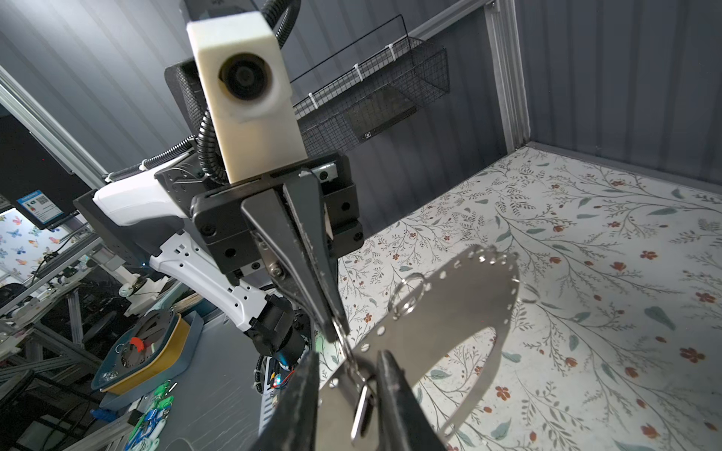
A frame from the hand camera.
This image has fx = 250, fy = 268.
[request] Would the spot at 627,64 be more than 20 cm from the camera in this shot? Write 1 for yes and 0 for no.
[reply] 1
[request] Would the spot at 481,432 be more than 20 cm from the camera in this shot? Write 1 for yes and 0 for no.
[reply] 1
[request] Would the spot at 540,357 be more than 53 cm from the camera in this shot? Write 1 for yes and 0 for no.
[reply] 0
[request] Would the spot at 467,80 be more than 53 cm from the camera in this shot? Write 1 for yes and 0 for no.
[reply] 1
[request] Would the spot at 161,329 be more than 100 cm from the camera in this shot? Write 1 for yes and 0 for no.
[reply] 0
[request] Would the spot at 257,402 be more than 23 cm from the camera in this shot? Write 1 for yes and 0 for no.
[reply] 1
